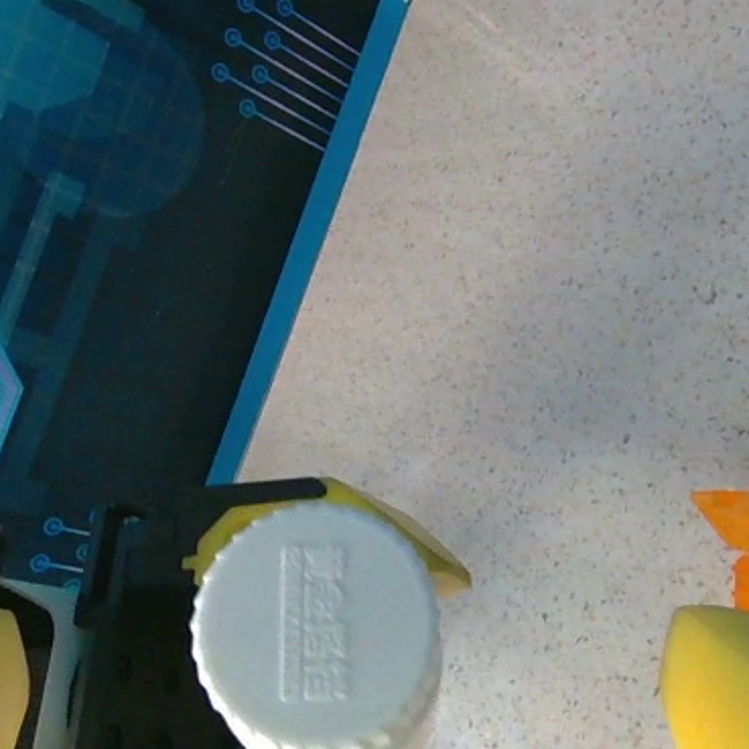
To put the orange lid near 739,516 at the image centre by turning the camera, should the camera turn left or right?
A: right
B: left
A
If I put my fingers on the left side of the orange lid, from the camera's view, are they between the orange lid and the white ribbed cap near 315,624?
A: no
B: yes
B
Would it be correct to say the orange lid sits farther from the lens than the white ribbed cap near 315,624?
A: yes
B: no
A
